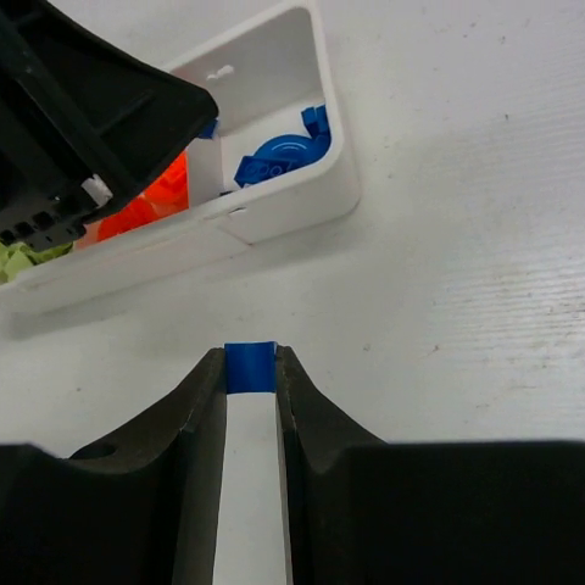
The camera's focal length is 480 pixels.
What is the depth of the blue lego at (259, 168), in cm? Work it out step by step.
Physical span ≈ 3.2 cm
Opposite edges: (235, 173), (291, 162)
Span in pixels = sqrt((291 - 235)^2 + (173 - 162)^2) = 57 px
Depth = focal length * physical span / span in pixels = 480 * 3.2 / 57 = 26.9 cm
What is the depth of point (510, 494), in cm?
3.2
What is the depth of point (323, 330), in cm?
24.9
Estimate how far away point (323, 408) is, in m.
0.095
